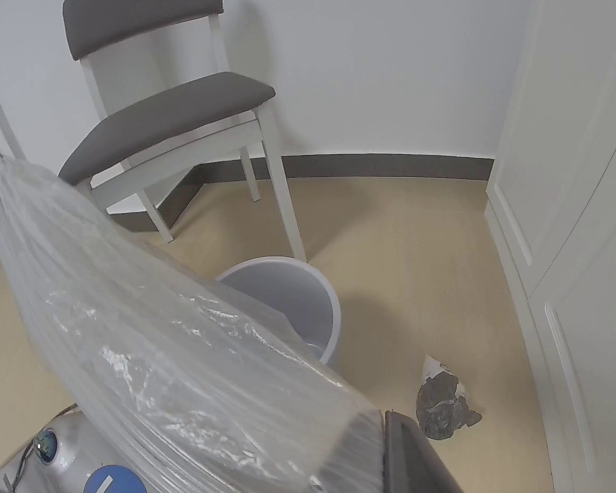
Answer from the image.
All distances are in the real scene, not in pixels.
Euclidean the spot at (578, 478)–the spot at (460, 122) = 96.4 centimeters.
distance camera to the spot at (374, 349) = 54.5 centimeters.
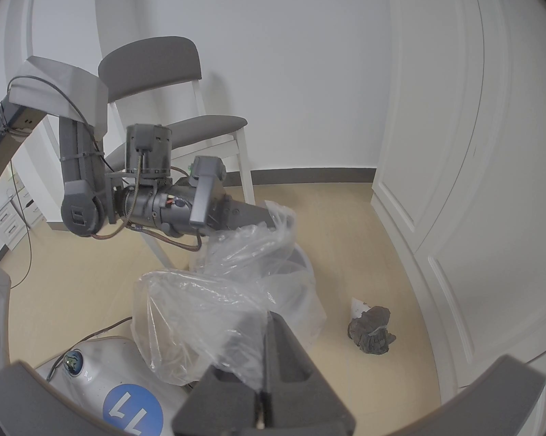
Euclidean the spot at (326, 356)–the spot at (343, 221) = 52.9 centimeters.
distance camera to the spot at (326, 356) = 36.3 centimeters.
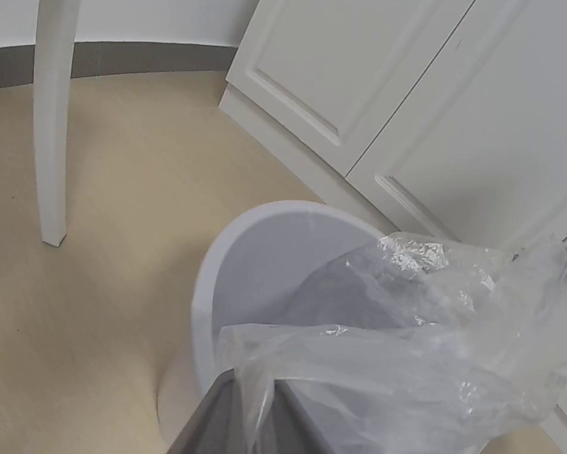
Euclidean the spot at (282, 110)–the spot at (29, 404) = 69.9 centimeters.
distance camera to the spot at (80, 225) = 38.6 centimeters.
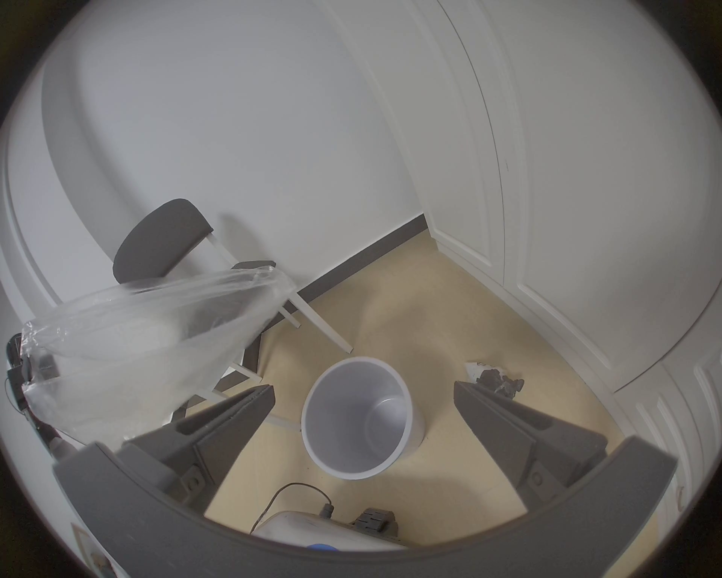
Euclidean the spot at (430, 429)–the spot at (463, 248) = 55.1 centimeters.
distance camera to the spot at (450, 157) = 38.7 centimeters.
